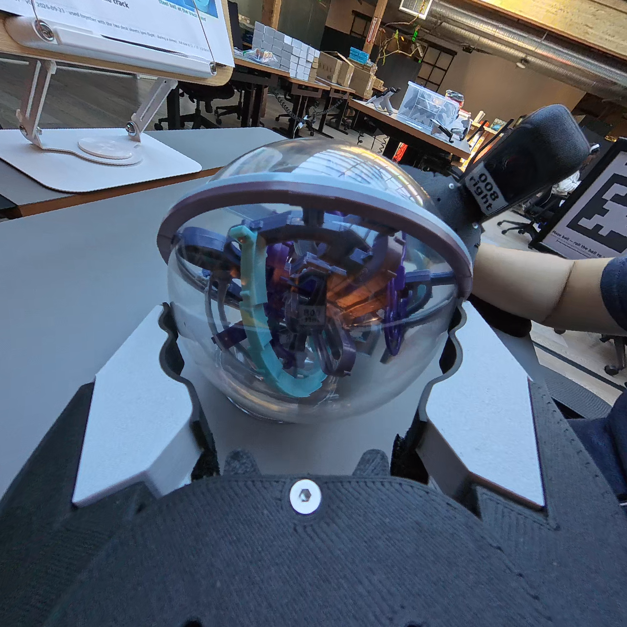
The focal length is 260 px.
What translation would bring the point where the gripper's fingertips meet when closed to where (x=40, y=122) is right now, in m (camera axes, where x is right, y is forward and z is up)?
(-1.994, 1.766, 1.375)

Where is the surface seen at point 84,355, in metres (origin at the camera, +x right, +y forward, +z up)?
(-0.163, 0.186, -0.030)

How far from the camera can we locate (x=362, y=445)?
20.5cm

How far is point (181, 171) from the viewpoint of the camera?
0.417 metres

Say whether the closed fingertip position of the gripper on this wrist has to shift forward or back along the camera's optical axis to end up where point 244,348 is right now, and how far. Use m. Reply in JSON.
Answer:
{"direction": "back", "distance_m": 0.042}

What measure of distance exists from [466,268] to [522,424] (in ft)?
0.196

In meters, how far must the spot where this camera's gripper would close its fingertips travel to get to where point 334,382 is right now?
0.058

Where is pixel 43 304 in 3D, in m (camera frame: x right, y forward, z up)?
(-0.207, 0.202, 0.007)

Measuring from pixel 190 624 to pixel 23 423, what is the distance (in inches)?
7.37

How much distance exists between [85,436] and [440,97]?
89.05 inches

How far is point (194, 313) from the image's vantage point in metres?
0.111

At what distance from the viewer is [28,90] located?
281mm

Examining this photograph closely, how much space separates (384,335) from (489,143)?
4.189 m

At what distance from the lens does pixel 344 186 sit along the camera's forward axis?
8.3 cm

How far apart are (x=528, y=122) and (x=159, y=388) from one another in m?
0.238

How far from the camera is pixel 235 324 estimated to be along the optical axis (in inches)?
4.26

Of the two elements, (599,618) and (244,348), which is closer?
(599,618)

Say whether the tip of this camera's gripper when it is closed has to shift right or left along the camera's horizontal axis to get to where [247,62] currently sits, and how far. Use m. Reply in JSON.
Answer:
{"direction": "left", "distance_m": 0.497}

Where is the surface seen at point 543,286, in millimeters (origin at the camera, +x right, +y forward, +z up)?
(319, 365, 37)

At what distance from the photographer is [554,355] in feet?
6.086

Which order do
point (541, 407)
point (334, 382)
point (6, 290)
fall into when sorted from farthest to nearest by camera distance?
1. point (6, 290)
2. point (334, 382)
3. point (541, 407)

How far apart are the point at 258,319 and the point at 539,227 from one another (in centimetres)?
523.3

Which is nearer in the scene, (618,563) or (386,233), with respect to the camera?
(618,563)

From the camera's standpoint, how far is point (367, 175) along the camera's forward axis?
4.17 inches

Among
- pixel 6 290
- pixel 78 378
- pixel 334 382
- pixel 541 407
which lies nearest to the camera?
pixel 541 407

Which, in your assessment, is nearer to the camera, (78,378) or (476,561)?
(476,561)

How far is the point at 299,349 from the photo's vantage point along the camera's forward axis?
11.1 cm
